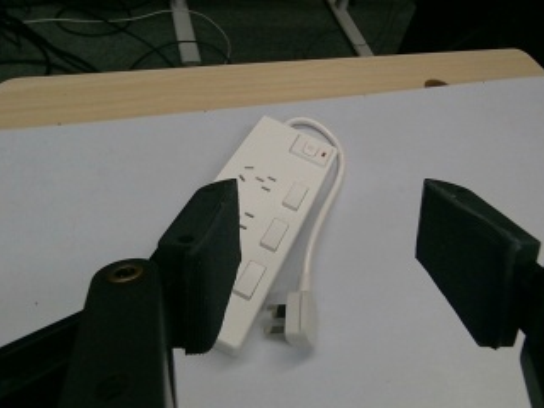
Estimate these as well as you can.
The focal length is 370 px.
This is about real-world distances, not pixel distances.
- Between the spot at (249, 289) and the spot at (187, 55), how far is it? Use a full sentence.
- Taking depth into account, the spot at (187, 55) and the spot at (249, 289) are 56.0 in apart.
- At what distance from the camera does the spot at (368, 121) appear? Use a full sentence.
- From where the picture was taken, the spot at (368, 121) is about 17.0 in away.
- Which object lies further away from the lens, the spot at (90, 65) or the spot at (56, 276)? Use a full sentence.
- Checking the spot at (90, 65) against the spot at (56, 276), the farther from the camera turns out to be the spot at (90, 65).
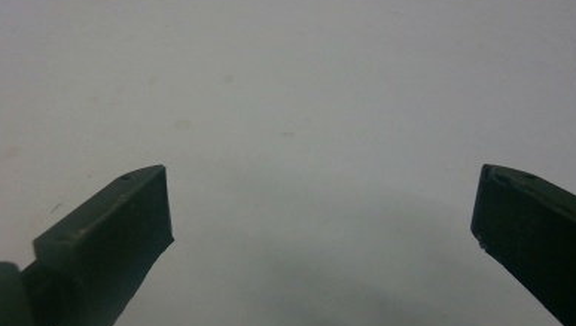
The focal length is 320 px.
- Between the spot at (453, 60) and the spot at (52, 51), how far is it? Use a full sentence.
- Taking depth into account, the spot at (52, 51) and the spot at (453, 60) are 11.0 in apart.
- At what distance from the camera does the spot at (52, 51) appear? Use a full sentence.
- From where the picture was taken, the spot at (52, 51) is about 9.1 in away.
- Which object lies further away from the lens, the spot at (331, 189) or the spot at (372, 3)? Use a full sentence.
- Checking the spot at (331, 189) against the spot at (372, 3), the farther from the camera turns out to be the spot at (372, 3).
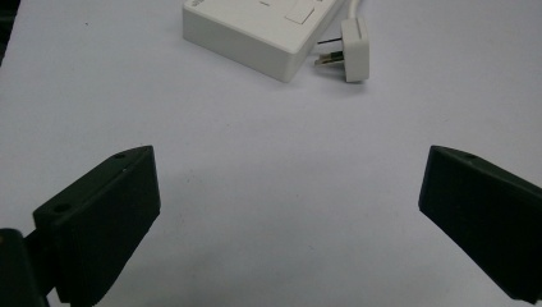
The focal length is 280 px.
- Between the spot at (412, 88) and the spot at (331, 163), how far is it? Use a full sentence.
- Taking depth into account, the spot at (331, 163) and the spot at (412, 88) are 4.2 in apart.
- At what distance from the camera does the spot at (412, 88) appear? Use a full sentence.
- From where the picture was taken, the spot at (412, 88) is about 8.4 in away.
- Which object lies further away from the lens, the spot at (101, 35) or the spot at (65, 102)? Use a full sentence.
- Checking the spot at (101, 35) against the spot at (65, 102), the farther from the camera turns out to be the spot at (101, 35).
